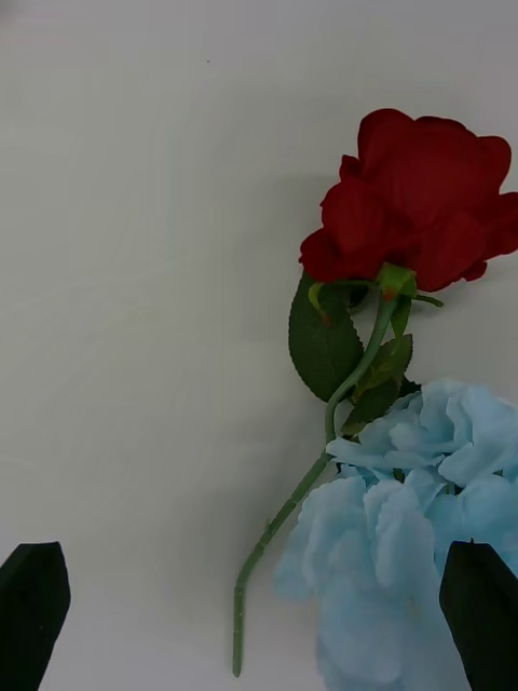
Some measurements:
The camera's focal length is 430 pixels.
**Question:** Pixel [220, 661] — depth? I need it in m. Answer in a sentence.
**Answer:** The z-distance from the camera to pixel [220, 661] is 0.256 m.

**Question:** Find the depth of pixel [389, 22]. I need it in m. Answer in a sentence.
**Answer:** The z-distance from the camera to pixel [389, 22] is 0.195 m.

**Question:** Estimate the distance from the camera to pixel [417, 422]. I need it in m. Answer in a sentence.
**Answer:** Seen from the camera, pixel [417, 422] lies at a depth of 0.193 m.

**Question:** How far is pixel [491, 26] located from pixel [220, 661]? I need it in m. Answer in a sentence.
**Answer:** The distance from pixel [491, 26] to pixel [220, 661] is 0.374 m.

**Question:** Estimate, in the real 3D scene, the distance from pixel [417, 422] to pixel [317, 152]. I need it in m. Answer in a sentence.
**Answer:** The segment joining pixel [417, 422] and pixel [317, 152] has a length of 0.136 m.

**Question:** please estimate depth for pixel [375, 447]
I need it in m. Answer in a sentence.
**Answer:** Pixel [375, 447] sits 0.188 m from the camera.

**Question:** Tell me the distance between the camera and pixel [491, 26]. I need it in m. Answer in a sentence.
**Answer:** The depth at pixel [491, 26] is 0.198 m.

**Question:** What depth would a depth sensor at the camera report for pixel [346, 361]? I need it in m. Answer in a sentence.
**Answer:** Pixel [346, 361] appears at a camera distance of 0.195 m.

